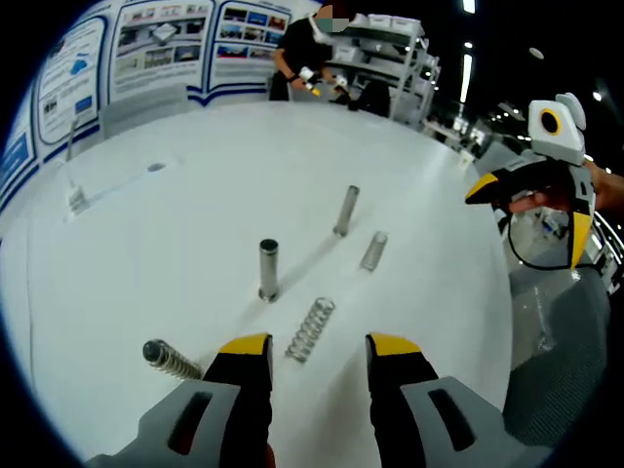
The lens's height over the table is 0.146 metres.
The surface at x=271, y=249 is 0.056 metres above the table.
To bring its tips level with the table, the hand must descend 0.027 metres.
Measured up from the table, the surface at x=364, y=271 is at 0.000 metres.
